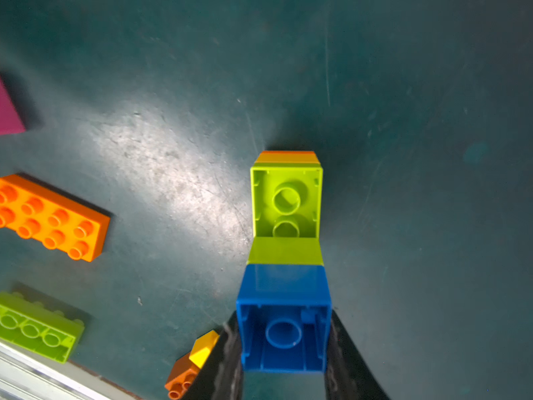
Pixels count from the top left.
If the image is revealed gradually from the bottom up, which of the lego near (16,320) or the orange brick near (45,217) appears last? The orange brick.
If the gripper pulled the orange brick near (45,217) sideways toward itself, which way would the orange brick near (45,217) slide, left or right, from the camera's view? Right.
If the photo were flipped horizontally, which side would the orange brick near (45,217) be on, right or left? Right.
Going to the lego near (16,320) and then back again, does the gripper move rightward first, in the camera's view? No.
The lego near (16,320) would linger in the frame longest under a pan in which direction, right or left? Left.
